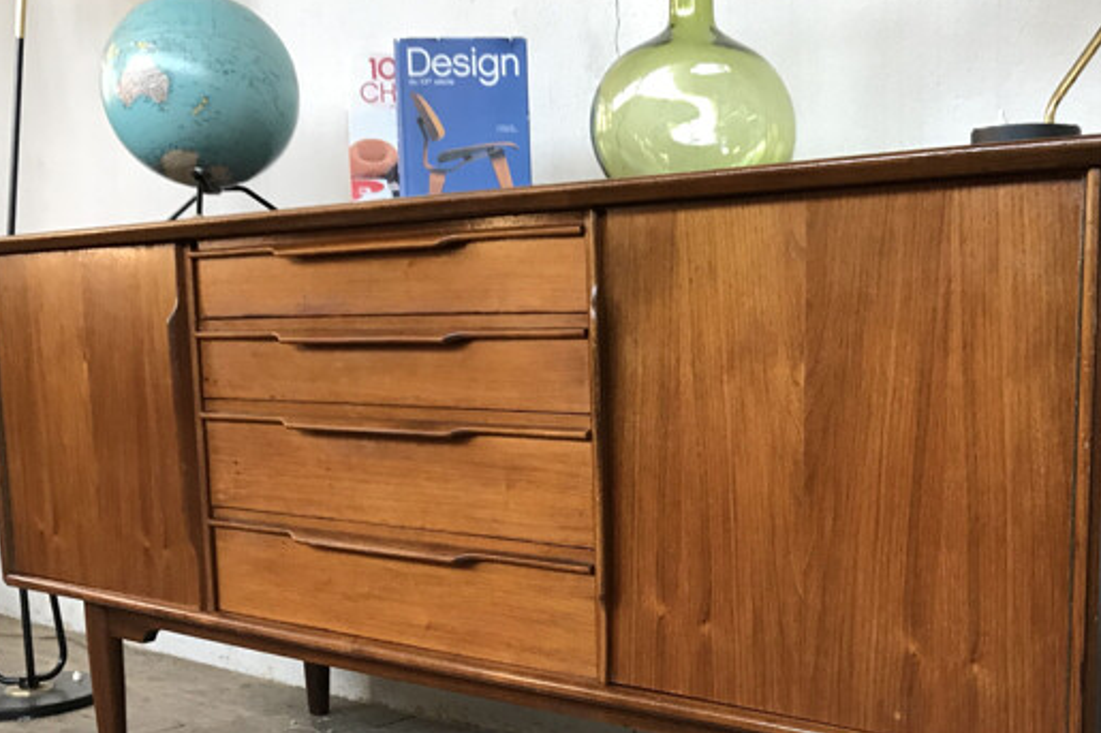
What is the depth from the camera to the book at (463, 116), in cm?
184.4
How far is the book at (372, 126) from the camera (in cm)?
211.9
